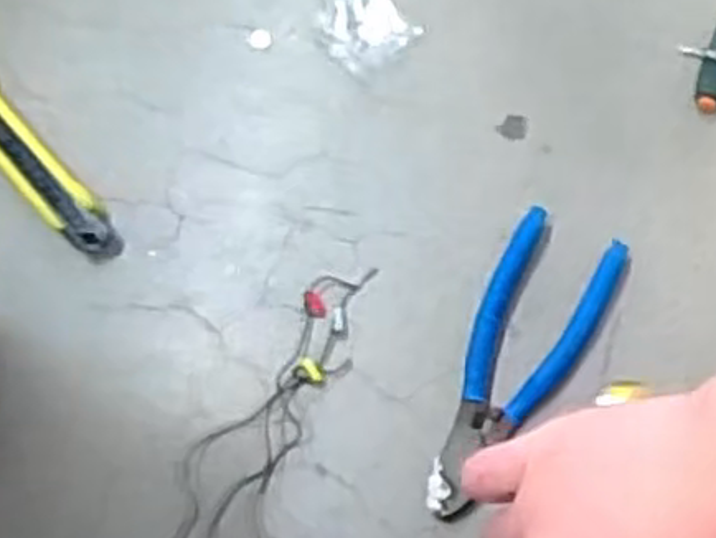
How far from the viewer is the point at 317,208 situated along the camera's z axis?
2.030 feet

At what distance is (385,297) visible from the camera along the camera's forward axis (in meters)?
0.59

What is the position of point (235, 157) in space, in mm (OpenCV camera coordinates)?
(-64, -60, 636)

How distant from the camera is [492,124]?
61.7 centimetres

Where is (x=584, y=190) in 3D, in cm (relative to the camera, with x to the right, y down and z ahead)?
(12.1, -4.2, 59.2)

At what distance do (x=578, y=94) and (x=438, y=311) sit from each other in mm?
144

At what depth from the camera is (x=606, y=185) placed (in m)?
0.59

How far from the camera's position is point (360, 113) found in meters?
0.63

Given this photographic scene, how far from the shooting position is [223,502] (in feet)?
1.88

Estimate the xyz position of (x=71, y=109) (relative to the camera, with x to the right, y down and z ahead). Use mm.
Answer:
(-154, -86, 661)

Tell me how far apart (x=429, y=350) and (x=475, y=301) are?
0.04 metres

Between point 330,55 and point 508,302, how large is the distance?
0.18m

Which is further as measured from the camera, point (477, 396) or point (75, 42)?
point (75, 42)

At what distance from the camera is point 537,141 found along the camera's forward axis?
1.998 ft

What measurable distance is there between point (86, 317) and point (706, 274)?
327 millimetres

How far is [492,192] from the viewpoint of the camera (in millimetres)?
605

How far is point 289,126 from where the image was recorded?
63.6 centimetres

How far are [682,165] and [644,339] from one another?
9.9cm

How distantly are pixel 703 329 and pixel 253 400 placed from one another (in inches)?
9.29

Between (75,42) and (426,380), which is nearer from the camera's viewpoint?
(426,380)

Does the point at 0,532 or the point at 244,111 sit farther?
the point at 244,111
